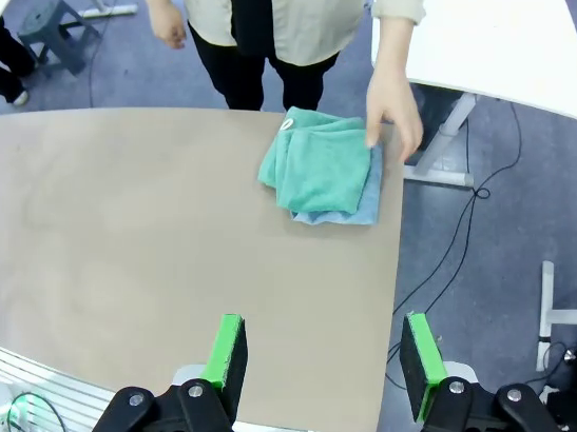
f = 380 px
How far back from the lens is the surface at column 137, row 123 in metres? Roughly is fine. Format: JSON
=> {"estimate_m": 0.79}
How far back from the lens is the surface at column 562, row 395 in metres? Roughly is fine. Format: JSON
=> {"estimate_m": 1.16}
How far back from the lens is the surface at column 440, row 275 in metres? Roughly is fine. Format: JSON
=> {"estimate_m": 1.54}
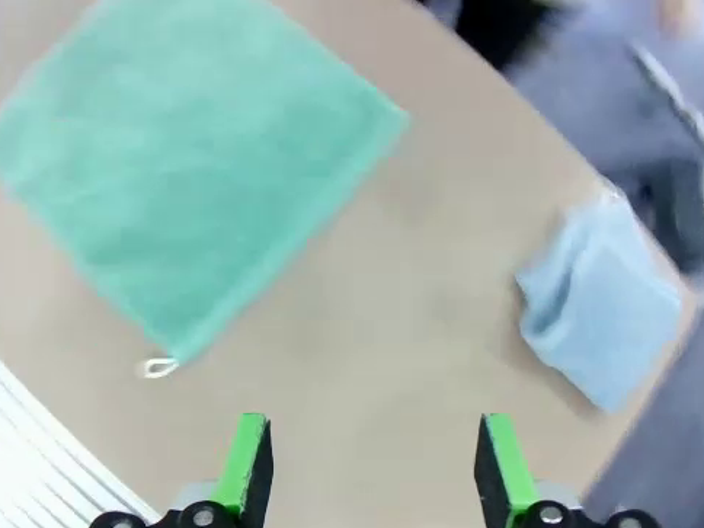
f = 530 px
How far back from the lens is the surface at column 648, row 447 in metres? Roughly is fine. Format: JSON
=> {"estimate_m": 1.54}
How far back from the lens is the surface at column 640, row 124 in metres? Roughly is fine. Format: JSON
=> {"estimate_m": 1.62}
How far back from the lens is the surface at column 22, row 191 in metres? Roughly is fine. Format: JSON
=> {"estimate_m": 0.46}
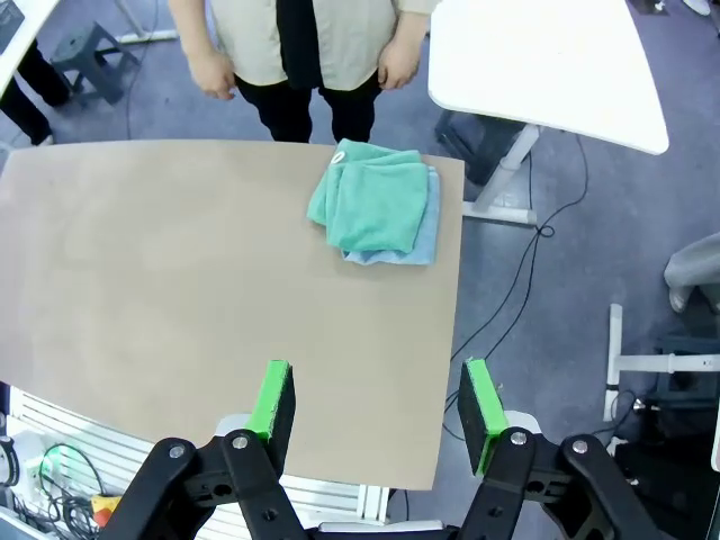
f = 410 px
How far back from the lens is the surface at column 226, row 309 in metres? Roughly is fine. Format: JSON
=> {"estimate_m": 0.69}
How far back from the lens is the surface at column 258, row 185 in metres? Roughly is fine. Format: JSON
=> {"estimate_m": 0.74}
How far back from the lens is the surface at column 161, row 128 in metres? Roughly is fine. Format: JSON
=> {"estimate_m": 1.76}
